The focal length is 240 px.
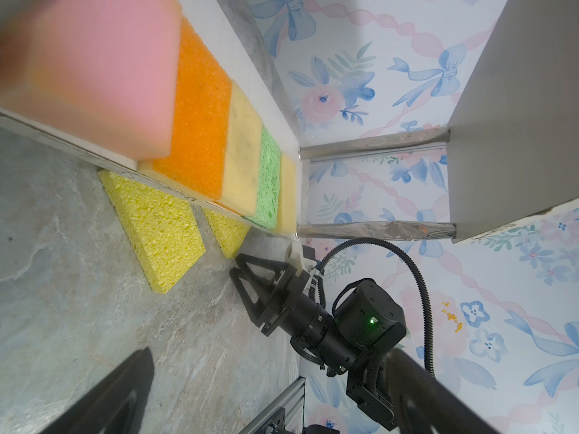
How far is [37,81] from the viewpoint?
0.086 metres

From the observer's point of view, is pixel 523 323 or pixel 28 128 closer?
pixel 28 128

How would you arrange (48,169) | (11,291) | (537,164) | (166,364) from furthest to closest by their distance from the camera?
(166,364) > (537,164) > (48,169) > (11,291)

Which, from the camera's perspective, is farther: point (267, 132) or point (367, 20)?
point (367, 20)

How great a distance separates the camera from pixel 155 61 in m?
0.138

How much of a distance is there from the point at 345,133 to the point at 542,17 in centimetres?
65.2

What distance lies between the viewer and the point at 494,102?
289 mm

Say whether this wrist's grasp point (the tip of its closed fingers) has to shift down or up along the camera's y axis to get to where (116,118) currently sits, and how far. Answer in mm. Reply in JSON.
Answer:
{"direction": "up", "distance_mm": 98}

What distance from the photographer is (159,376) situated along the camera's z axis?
244 millimetres

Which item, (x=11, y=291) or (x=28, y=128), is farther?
(x=11, y=291)

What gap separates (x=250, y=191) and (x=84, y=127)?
0.167 m

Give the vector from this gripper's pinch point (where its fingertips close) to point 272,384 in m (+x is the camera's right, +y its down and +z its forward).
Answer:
(-0.031, 0.296, 0.437)

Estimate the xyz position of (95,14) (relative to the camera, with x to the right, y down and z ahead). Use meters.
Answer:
(-0.089, -0.087, 0.105)

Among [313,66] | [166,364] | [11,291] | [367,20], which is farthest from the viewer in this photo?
[313,66]

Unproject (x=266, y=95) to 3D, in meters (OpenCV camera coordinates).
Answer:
(-0.036, -0.170, 0.365)

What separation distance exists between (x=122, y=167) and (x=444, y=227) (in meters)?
0.450

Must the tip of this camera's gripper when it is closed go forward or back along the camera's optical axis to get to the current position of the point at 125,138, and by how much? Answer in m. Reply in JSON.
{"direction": "forward", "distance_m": 0.030}

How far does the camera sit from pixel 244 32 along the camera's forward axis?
0.438m

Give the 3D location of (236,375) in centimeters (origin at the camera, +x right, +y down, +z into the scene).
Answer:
(-9.0, 24.5, 39.1)

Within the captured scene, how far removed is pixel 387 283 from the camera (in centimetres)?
77.5

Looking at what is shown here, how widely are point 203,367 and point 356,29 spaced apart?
0.658 metres

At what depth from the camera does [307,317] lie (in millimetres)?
329

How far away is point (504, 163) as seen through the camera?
26.5 centimetres

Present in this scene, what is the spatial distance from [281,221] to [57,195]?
252 mm

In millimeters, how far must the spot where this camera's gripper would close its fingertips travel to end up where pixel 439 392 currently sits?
55

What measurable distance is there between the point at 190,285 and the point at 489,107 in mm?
404

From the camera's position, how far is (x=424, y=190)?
0.824 m
